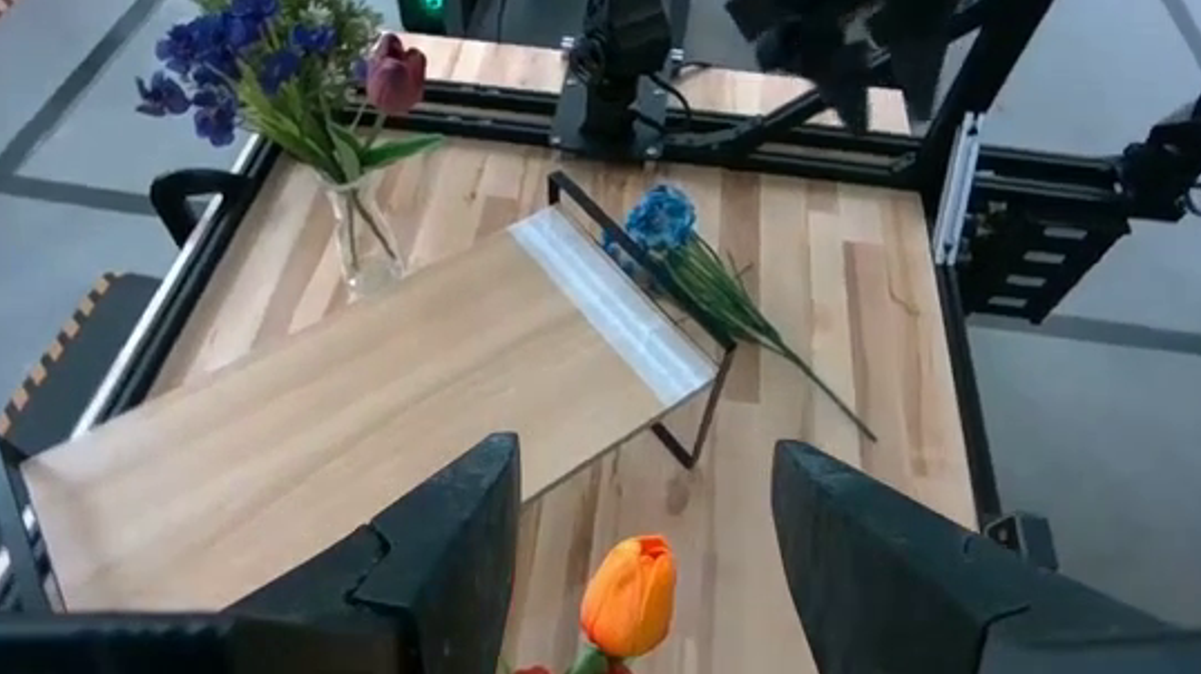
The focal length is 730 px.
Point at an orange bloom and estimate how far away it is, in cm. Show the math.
Pixel: (635, 581)
Edges: (627, 538), (627, 657)
Apparent size = 657 - 538 = 119 px
Physical size ≈ 4.1 cm
Depth = focal length * physical size / apparent size = 730 * 4.1 / 119 = 25.2 cm
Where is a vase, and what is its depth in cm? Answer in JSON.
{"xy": [371, 255], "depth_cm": 72.4}
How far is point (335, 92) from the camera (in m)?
0.691
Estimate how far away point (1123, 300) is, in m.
1.881
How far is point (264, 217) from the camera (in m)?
0.755
